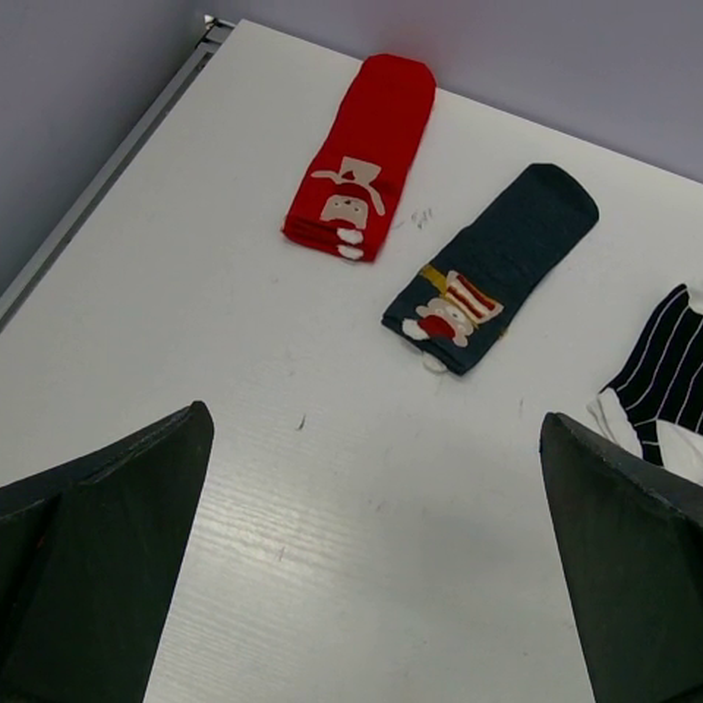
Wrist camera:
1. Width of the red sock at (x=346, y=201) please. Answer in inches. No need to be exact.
Roughly 3 inches.
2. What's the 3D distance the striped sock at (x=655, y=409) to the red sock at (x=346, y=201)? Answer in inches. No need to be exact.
Roughly 12 inches.
